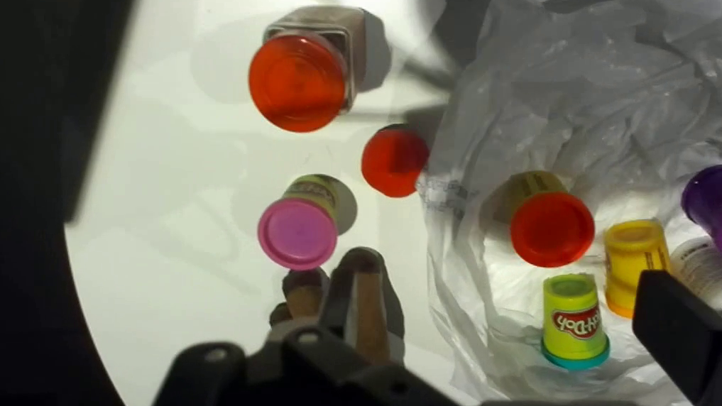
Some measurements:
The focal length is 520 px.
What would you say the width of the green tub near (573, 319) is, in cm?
4.1 cm.
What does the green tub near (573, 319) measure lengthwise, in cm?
7.1 cm.
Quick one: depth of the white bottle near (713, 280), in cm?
32.9 cm.
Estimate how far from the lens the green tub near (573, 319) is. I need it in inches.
14.5 in.
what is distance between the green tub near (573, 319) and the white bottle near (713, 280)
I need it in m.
0.091 m.
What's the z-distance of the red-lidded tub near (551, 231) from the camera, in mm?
322 mm.
